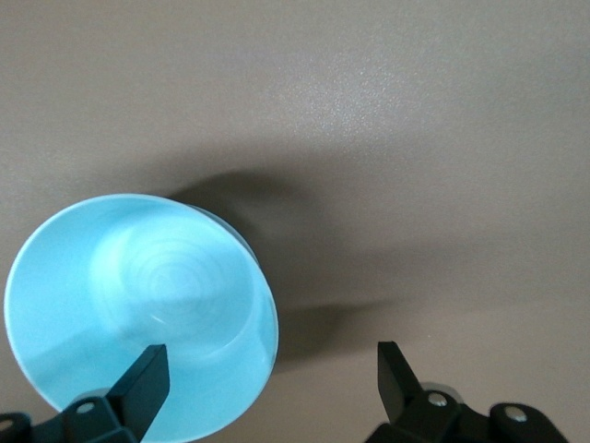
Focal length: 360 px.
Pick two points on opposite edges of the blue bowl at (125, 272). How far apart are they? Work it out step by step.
Real size: about 12.4 cm
Opposite edges: (12, 266), (273, 361)
Size in pixels = sqrt((273 - 12)^2 + (361 - 266)^2) = 278 px
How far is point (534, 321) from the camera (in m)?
0.197
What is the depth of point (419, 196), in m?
0.185
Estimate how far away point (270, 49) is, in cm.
17.3
